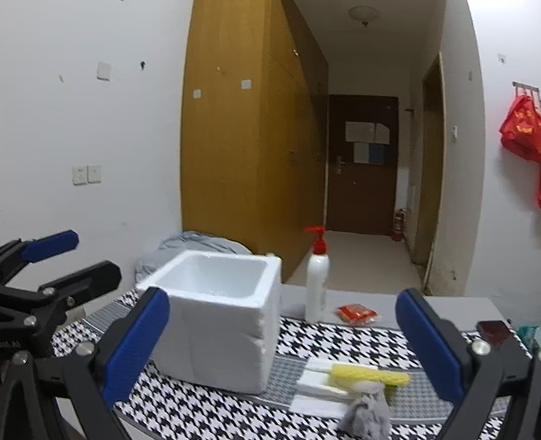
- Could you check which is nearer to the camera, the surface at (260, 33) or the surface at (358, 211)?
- The surface at (260, 33) is closer.
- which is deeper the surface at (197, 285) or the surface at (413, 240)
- The surface at (413, 240) is farther.
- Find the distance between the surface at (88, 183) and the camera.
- 1.11 metres or so.
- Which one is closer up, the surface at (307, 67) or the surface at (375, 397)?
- The surface at (375, 397) is the nearer one.
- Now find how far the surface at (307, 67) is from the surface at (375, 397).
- The distance is about 2.84 metres.
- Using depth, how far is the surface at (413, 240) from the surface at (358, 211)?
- Just about 1.19 metres.
